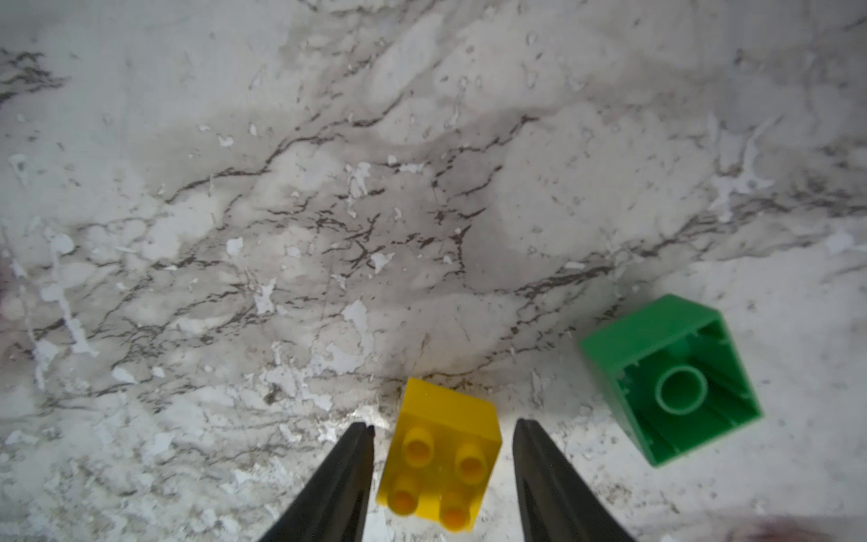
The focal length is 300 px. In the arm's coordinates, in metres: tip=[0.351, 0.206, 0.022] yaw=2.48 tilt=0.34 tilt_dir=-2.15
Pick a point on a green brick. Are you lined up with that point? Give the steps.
Green brick: at (670, 381)
Spot straight below the gripper: (437, 442)
Error right in the picture ≈ 0.067 m
Error up in the picture ≈ 0.021 m
Picture right, in the arm's axes = (cos(yaw), sin(yaw)) = (cos(2.48), sin(2.48)) = (-0.789, 0.614)
Picture up, in the arm's axes = (-sin(yaw), cos(yaw)) = (-0.614, -0.789)
Move = error right · picture right + error up · picture up = 0.067 · (-0.789, 0.614) + 0.021 · (-0.614, -0.789) = (-0.066, 0.025) m
Target = tip + move = (0.351, 0.206) + (-0.066, 0.025) = (0.285, 0.231) m
Length of the move = √((-0.066)² + 0.025²) = 0.071 m
Lined up (within 0.02 m)? 0.071 ≥ 0.02, so no
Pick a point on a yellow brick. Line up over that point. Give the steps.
Yellow brick: at (440, 465)
Spot straight below the gripper: (437, 442)
Error right in the picture ≈ 0.001 m
Error up in the picture ≈ -0.003 m
Picture right, in the arm's axes = (cos(yaw), sin(yaw)) = (cos(2.48), sin(2.48)) = (-0.789, 0.614)
Picture up, in the arm's axes = (-sin(yaw), cos(yaw)) = (-0.614, -0.789)
Move = error right · picture right + error up · picture up = 0.001 · (-0.789, 0.614) + (-0.003) · (-0.614, -0.789) = (0.001, 0.003) m
Target = tip + move = (0.351, 0.206) + (0.001, 0.003) = (0.352, 0.209) m
Length of the move = √(0.001² + 0.003²) = 0.003 m
Already lined up (within 0.02 m)? 0.003 < 0.02, so yes
